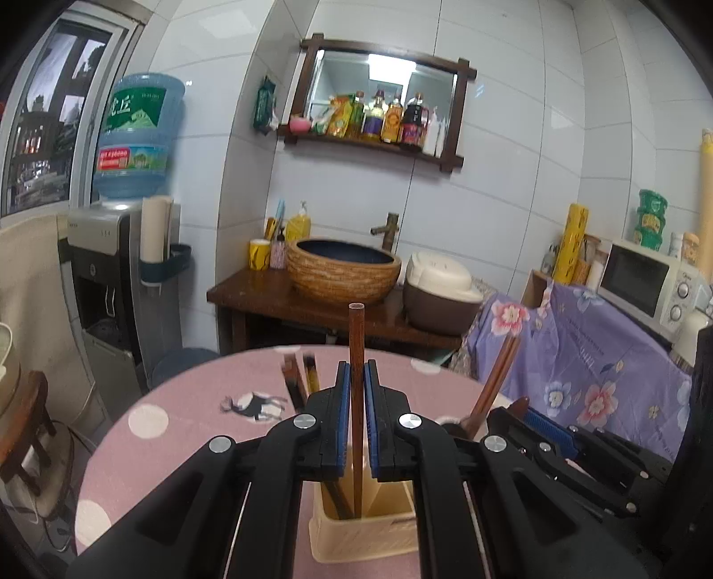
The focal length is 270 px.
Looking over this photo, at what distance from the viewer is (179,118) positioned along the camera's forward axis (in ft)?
1.989

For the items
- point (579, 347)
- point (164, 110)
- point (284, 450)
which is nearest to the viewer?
point (284, 450)

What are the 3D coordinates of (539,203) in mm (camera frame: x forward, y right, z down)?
(1030, 863, -453)

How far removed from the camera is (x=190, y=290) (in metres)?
0.822

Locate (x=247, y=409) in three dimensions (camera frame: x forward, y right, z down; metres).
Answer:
(0.378, -0.172, 0.174)

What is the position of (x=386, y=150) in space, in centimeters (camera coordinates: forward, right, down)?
(96.4, 11.5, -58.5)

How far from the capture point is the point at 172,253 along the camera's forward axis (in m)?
0.649

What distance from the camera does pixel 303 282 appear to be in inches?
31.57

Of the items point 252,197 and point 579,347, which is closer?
point 579,347

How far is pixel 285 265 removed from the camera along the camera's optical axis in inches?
41.18

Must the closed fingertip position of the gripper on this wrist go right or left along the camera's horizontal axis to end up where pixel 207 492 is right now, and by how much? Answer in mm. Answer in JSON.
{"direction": "left", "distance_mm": 35}

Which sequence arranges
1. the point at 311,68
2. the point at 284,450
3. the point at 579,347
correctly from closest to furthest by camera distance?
the point at 284,450, the point at 579,347, the point at 311,68

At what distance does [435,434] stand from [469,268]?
1.210 m

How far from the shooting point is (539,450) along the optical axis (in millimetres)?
93

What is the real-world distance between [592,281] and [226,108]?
1.471 meters

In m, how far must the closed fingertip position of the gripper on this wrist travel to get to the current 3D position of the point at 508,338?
0.166

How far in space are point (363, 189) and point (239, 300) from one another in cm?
66.9

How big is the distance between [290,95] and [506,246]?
3.884 feet

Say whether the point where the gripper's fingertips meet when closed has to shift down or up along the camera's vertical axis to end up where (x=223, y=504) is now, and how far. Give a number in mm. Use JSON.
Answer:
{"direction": "down", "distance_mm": 17}

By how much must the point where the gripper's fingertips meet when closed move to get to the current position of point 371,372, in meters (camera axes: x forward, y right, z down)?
(-0.021, 0.006, -0.004)

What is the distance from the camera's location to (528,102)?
0.849 meters

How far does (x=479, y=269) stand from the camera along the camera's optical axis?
3.820 feet

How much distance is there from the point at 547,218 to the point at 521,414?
1.308 meters

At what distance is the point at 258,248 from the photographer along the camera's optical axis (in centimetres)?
98.4

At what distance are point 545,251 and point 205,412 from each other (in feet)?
4.763

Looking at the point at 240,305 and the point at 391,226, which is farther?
the point at 391,226

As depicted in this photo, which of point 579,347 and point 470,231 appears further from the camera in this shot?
point 470,231
